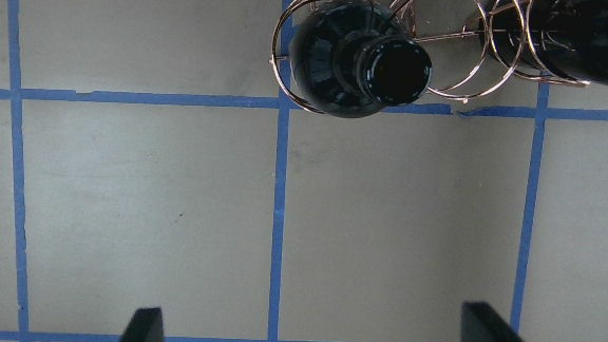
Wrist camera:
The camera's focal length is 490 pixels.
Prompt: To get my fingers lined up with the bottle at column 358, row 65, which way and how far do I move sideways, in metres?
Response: 0.024 metres to the right.

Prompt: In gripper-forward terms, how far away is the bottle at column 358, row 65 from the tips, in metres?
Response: 0.053 metres ahead.

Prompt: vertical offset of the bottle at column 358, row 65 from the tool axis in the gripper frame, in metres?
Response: Move 0.084 metres up.

